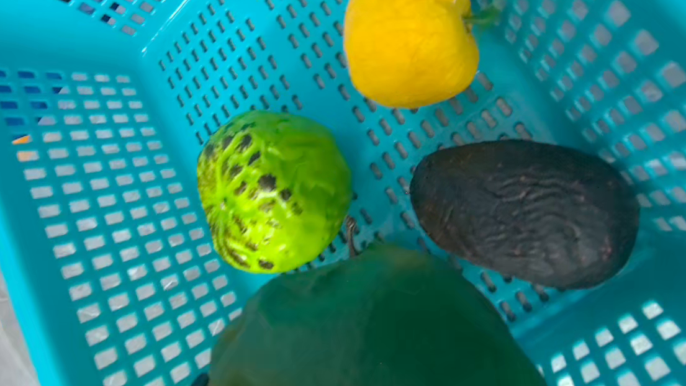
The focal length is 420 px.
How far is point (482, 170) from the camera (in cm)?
16.5
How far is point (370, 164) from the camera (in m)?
0.232
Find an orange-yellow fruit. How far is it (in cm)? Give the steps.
Position in the image: (408, 31)
Opposite edges: (347, 7), (479, 55)
Size in the image = sqrt((479 - 347)^2 + (55 - 7)^2) = 140 px
True size ≈ 5.9 cm
Depth = focal length * true size / size in the image = 420 * 5.9 / 140 = 17.7 cm
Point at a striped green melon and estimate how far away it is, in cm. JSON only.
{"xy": [274, 189], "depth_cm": 17.3}
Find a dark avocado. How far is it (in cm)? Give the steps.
Position in the image: (525, 213)
Opposite edges: (509, 277), (538, 142)
Size in the image = sqrt((538 - 509)^2 + (277 - 142)^2) = 138 px
True size ≈ 5.0 cm
Depth = focal length * true size / size in the image = 420 * 5.0 / 138 = 15.2 cm
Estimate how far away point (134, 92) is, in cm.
28.4
